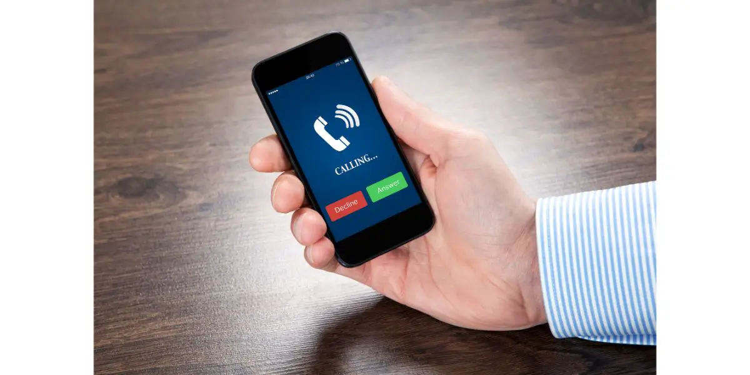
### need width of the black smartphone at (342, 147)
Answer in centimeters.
The black smartphone at (342, 147): about 5.5 cm.

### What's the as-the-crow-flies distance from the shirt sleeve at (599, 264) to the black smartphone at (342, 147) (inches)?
I'd say 5.8 in.

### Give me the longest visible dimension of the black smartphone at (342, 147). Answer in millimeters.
120 mm.

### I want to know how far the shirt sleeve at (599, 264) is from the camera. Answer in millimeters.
That's 497 mm.

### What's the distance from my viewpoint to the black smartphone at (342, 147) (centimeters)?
It's roughly 52.1 cm from the lens.

